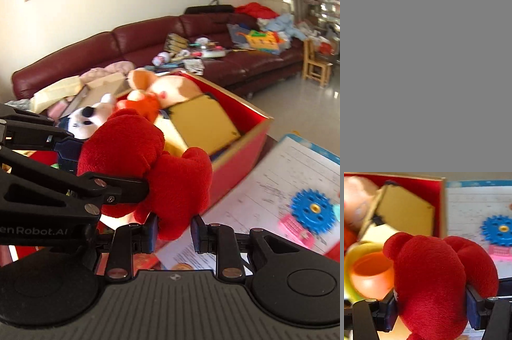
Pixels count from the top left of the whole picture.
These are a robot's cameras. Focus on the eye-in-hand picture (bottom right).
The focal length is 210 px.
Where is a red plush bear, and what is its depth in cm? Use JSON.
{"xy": [436, 283], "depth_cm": 11.7}
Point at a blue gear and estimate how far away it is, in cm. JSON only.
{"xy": [502, 230], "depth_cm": 54.4}
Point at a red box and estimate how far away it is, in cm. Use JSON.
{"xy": [416, 182], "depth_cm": 39.4}
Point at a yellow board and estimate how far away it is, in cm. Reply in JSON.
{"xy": [405, 213], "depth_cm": 30.5}
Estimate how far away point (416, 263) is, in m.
0.127
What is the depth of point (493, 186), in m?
0.698
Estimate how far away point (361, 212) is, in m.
0.318
